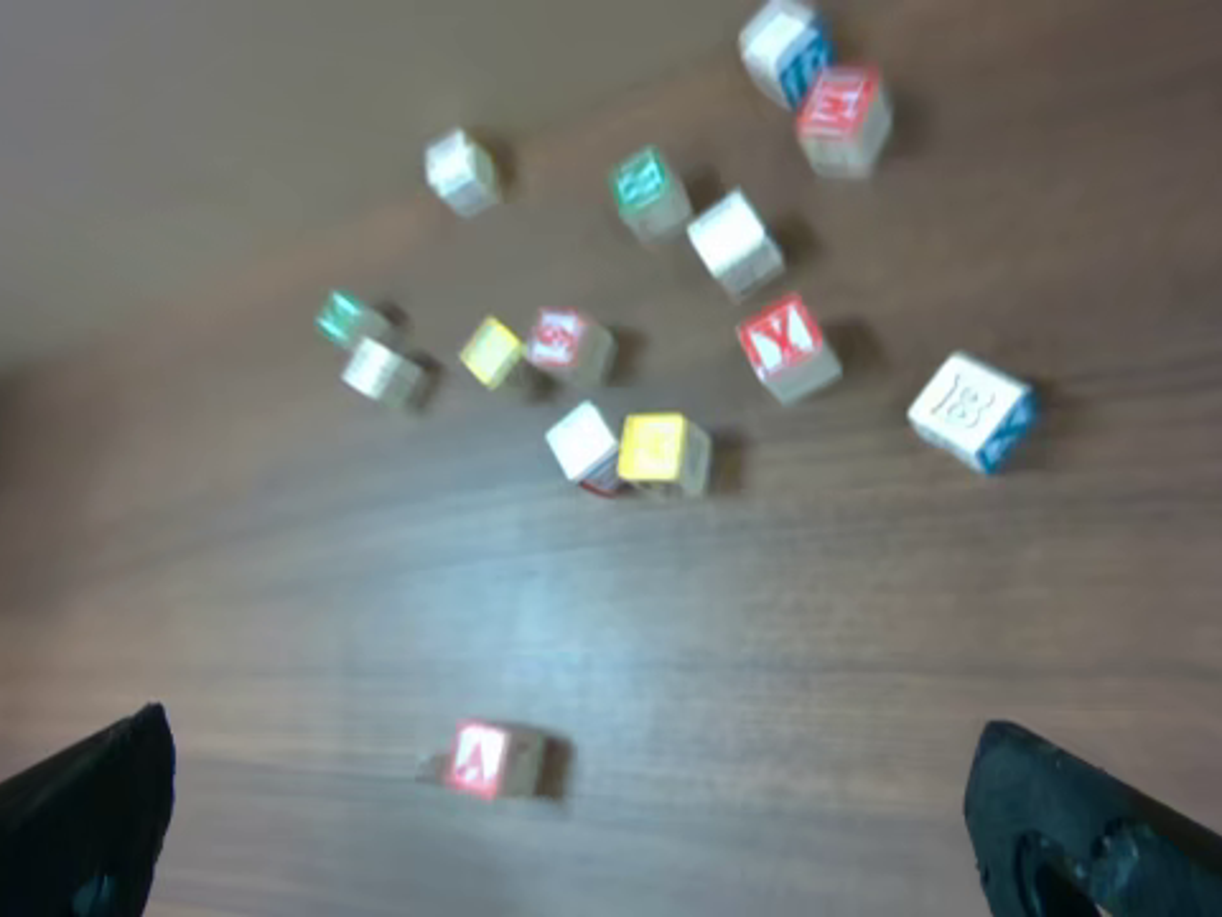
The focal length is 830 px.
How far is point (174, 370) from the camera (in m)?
0.701
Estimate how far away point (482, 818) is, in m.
0.401
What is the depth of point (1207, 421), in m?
0.289
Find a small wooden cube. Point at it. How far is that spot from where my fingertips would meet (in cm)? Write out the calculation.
Where the fingertips would meet: pixel (568, 760), depth ≈ 9.5 cm
Small wooden cube: pixel (971, 416), depth ≈ 30.5 cm
Ahead = object depth - fingertip depth = 30.5 - 9.5 = 21.0 cm
Right of the fingertips ≈ 14.9 cm
Down from the fingertips ≈ -5.0 cm
Distance = sqrt(ahead^2 + right^2 + down^2) = sqrt(21.0^2 + 14.9^2 + (-5.0)^2) = 26.2 cm
